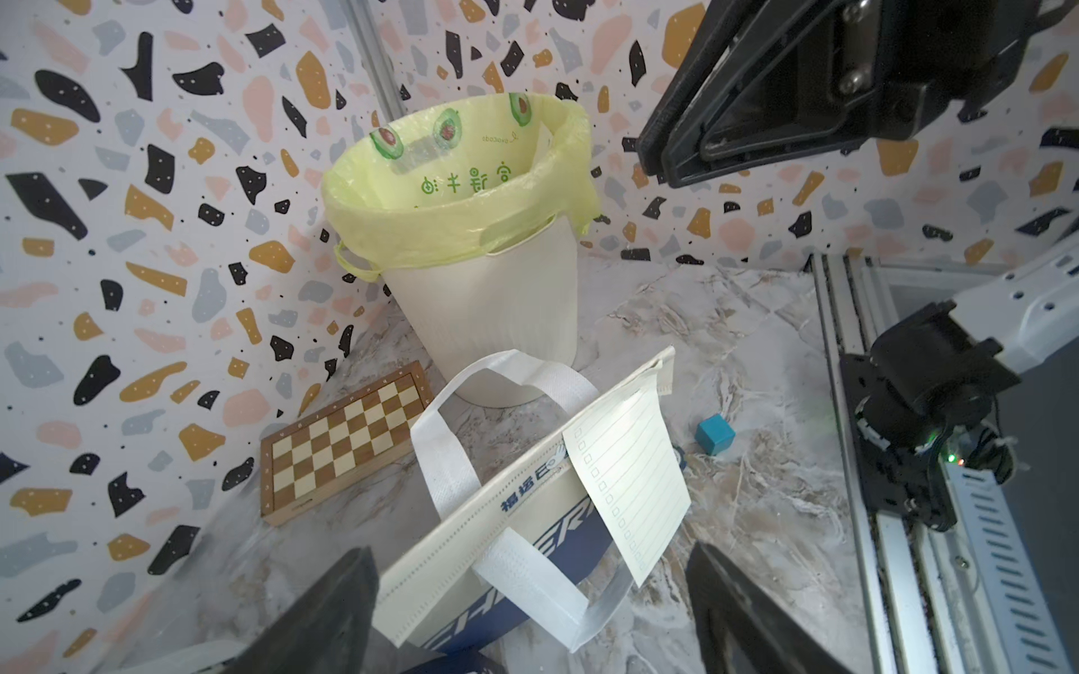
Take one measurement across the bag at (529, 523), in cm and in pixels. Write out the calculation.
Real size ≈ 16.0 cm
Edges: (527, 356), (531, 617)
Size in pixels = √((531 − 527)² + (617 − 356)²) = 261 px
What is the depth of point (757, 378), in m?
0.509
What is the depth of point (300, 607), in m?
0.074
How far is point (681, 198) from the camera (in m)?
0.631
